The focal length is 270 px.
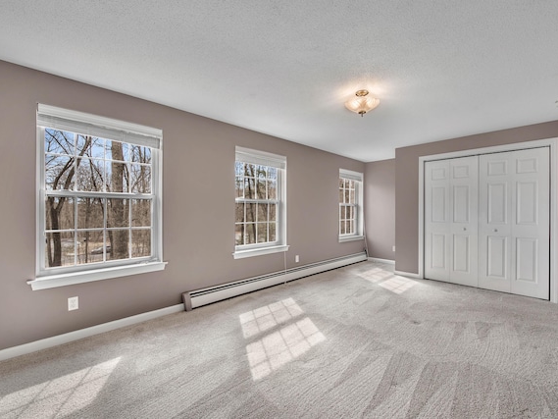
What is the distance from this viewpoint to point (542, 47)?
1983 millimetres

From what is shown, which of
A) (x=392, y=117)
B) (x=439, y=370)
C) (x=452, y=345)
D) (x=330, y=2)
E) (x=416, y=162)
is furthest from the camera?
(x=416, y=162)

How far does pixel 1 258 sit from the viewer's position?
7.71 ft

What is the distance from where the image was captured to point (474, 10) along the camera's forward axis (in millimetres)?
1642

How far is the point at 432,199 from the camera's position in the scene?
4.65 m

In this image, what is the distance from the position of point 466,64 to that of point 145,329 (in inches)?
151

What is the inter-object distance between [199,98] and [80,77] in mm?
1058

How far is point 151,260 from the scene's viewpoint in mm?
3212

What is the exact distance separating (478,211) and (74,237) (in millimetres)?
5286

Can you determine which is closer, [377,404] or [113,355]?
[377,404]

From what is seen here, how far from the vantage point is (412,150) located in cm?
490

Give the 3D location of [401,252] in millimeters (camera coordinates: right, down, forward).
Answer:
(2297, 806, 5050)

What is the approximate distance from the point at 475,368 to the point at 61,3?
3.78 meters

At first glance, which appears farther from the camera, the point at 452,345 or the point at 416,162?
the point at 416,162

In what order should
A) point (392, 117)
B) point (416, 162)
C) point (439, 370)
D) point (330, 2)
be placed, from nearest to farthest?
point (330, 2) < point (439, 370) < point (392, 117) < point (416, 162)

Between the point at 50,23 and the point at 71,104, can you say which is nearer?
the point at 50,23

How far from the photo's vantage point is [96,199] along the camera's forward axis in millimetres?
2883

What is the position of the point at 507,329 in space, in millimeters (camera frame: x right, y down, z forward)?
(2349, 1228, 2738)

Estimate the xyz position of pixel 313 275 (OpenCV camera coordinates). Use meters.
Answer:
(0.65, 1.22, 5.08)

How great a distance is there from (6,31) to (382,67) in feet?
9.21

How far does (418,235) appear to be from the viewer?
4812mm

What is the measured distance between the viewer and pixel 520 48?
6.56 ft

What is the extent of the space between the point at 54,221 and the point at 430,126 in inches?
181
